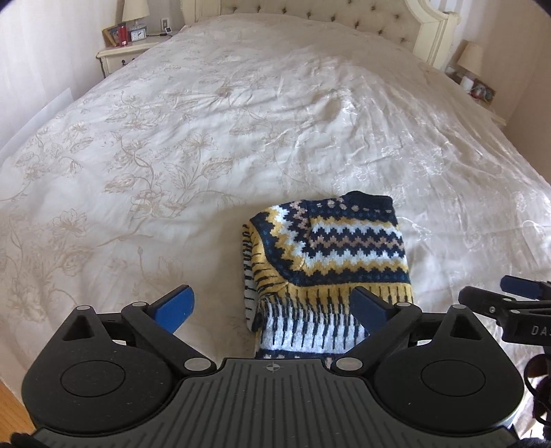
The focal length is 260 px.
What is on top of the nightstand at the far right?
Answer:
A lamp
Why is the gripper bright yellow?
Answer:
It isn't; the gripper is black.
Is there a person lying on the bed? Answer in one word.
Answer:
No
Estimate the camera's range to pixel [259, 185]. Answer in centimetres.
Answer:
Close to 40.4 cm.
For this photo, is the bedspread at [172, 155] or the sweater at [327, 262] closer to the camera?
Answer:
It looks like the sweater is nearer.
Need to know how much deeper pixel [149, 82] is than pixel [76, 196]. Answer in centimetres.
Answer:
About 26.2 cm further away.
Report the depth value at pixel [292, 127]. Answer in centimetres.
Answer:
Depth: 51.4 cm.
